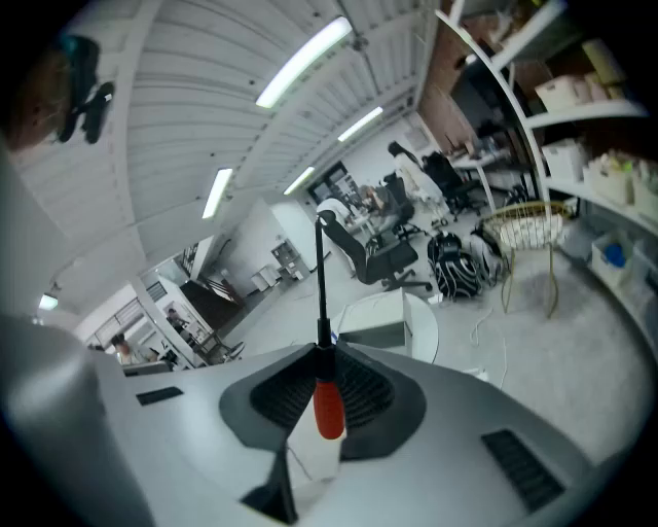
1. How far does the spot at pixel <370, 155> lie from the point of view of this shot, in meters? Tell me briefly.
It's roughly 3.98 metres from the lens.
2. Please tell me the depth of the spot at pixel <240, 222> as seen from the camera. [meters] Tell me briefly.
Roughly 4.42 metres.
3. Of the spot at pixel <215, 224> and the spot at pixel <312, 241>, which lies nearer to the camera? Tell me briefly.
That would be the spot at pixel <215, 224>.
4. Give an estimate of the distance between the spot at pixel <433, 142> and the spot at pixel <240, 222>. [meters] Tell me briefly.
About 6.22 metres apart.
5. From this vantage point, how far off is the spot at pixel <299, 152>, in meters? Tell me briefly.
Somewhere near 3.25 metres.
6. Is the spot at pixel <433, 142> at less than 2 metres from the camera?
no
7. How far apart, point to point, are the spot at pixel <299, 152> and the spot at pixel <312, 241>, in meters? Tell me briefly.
Around 2.56 metres, point to point.
